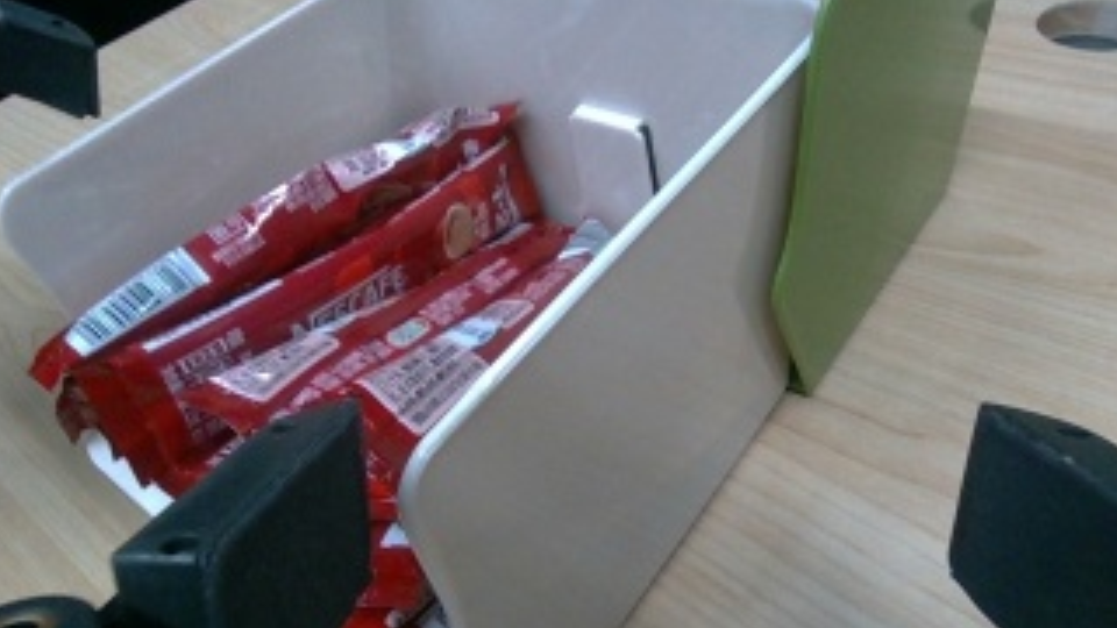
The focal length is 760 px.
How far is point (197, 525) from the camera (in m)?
0.065
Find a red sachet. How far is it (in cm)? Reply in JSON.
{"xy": [354, 190], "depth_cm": 20.6}
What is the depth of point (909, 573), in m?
0.196
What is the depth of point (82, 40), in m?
0.205
